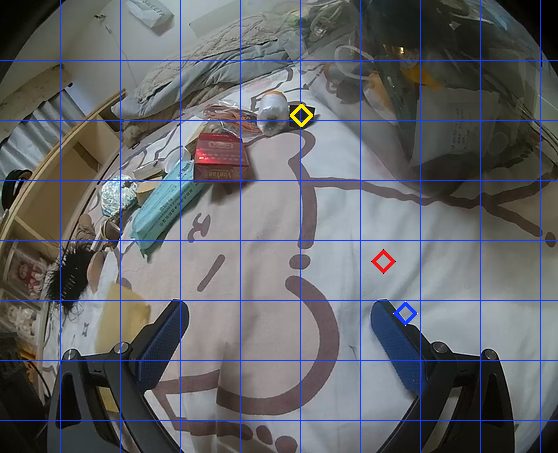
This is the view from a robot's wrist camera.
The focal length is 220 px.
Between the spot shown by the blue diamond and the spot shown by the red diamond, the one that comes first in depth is the spot shown by the blue diamond.
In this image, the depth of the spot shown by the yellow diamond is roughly 23.3 cm.
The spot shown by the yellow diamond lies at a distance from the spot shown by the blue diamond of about 24.0 cm.
